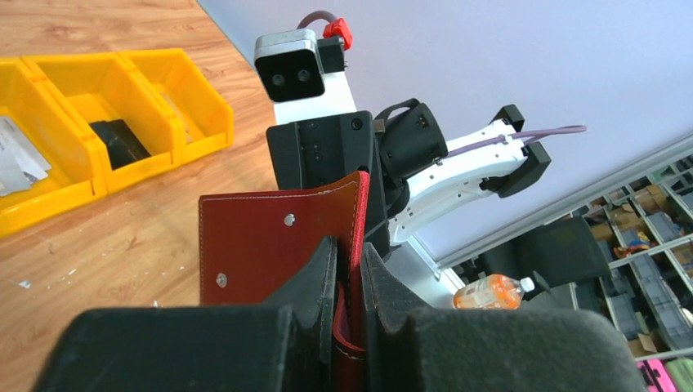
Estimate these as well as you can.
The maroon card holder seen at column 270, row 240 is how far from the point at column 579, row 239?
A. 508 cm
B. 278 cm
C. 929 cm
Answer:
B. 278 cm
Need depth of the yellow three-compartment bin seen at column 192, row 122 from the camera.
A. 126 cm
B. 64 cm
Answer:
B. 64 cm
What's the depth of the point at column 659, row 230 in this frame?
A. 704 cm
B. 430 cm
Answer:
B. 430 cm
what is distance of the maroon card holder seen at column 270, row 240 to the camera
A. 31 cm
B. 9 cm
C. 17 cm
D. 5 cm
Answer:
C. 17 cm
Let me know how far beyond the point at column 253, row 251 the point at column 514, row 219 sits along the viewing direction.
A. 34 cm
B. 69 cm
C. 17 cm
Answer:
B. 69 cm
